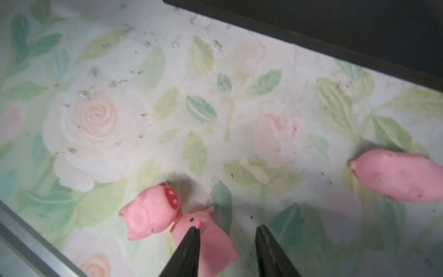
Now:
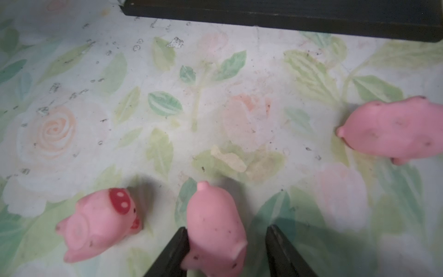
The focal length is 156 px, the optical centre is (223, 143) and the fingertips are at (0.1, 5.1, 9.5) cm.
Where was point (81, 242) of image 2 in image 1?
[142, 227]
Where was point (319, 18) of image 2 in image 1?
[356, 52]
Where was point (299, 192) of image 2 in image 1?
[309, 207]
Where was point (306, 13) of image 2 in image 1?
[345, 45]
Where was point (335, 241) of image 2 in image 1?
[330, 248]
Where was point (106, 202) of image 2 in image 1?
[164, 200]
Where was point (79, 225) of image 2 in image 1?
[139, 214]
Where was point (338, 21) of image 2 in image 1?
[373, 59]
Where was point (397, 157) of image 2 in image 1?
[393, 197]
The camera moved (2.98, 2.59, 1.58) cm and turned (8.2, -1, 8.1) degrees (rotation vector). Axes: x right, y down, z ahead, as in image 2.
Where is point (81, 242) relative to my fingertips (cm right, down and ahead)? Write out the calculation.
Same point in image 1: (142, 227)
Lens distortion: small
Corrected for the turn = (142, 227) rotated by (-8.2, 1, -8.1) degrees = (153, 269)
Shift in x = 153 - 81 = 72 px
Pixels from centre = 153 - 223 = -70 px
Depth = (focal length * move right - pixels from centre * move ahead) / shift = (156 * 2.98 - (-70) * 1.58) / 72 = (464.88 - (-110.6)) / 72 = 575.48 / 72 = 8.0 cm
Right of the camera ≈ -7.3 cm
Down from the camera ≈ 4.8 cm
From the fingertips = (right, down, depth) - fingertips = (-7.3, 4.8, 8.0) - (0.1, 5.1, 9.5) = (-7.4, -0.3, -1.5) cm
Would the fingertips close on that exact spot? no
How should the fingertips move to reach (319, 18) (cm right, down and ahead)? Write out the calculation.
Same point in image 1: (356, 52)
Lens distortion: small
Corrected for the turn = (356, 52) rotated by (-8.2, 1, -8.1) degrees = (339, 62)
Shift in y = 62 - 18 = 44 px
Pixels from centre = 62 - 143 = -81 px
Depth = (focal length * move down - pixels from centre * move ahead) / shift = (156 * 2.59 - (-81) * 1.58) / 44 = (404.04 - (-127.98)) / 44 = 532.02 / 44 = 12.1 cm
Right of the camera ≈ 7.5 cm
Down from the camera ≈ -9.1 cm
From the fingertips = (right, down, depth) - fingertips = (7.5, -9.1, 12.1) - (0.1, 5.1, 9.5) = (7.4, -14.2, 2.6) cm
Would the fingertips close on that exact spot? no
